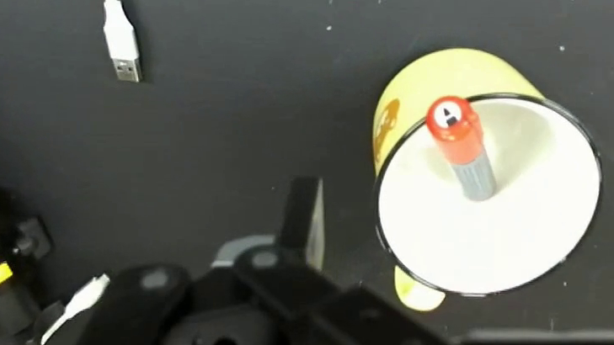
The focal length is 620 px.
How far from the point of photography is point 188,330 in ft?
0.362

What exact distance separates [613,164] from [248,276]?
296mm

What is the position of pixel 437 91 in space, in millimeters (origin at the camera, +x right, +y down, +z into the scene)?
(57, -35, 262)

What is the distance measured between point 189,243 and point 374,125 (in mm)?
134

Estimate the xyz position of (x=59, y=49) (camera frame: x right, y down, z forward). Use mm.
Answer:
(-123, -62, 322)

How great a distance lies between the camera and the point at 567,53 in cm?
31.2

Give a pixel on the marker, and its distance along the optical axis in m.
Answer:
(458, 139), 0.219 m

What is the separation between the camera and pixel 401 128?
0.835 ft

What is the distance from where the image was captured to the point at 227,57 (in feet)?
1.053

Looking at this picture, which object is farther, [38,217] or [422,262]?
[38,217]

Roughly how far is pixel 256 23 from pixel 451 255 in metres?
0.149

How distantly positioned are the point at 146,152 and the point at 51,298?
0.116 m

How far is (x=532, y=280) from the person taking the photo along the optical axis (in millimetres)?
269

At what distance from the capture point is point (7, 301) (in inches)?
13.88

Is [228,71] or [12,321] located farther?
[12,321]

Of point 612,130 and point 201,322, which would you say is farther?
point 612,130

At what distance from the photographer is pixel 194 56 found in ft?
1.054

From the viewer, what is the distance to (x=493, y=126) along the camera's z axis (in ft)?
0.806
